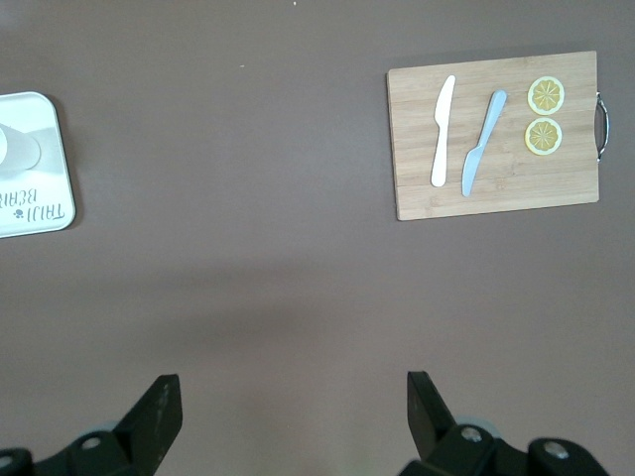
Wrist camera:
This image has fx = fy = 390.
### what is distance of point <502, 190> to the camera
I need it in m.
Approximately 0.620 metres

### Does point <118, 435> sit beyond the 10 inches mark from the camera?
No

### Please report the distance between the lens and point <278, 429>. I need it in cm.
Approximately 67.1 centimetres

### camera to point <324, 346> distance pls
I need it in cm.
Approximately 65.6 centimetres

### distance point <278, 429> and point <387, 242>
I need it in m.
Approximately 0.380 metres

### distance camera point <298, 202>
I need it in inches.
Approximately 24.8 inches

